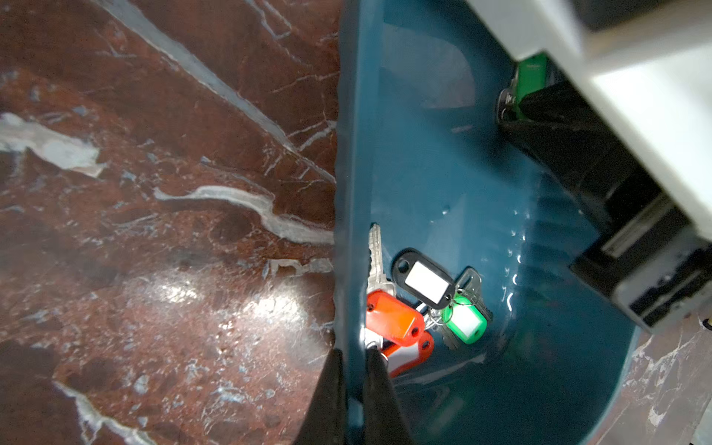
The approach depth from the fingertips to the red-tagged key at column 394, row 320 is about 4 centimeters.
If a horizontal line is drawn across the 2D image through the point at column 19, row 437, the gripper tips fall above it.
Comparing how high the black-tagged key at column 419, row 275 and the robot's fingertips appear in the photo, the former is higher.
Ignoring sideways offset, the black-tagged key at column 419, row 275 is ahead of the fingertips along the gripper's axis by 6 centimeters.
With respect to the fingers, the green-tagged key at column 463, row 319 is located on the right.
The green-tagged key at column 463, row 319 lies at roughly 16 centimeters from the camera.
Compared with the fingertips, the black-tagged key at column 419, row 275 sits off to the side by 4 centimeters right.
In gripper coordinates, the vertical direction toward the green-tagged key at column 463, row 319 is down.
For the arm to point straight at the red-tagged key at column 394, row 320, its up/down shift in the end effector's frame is 2 centimeters down.
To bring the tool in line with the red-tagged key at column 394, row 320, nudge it right.
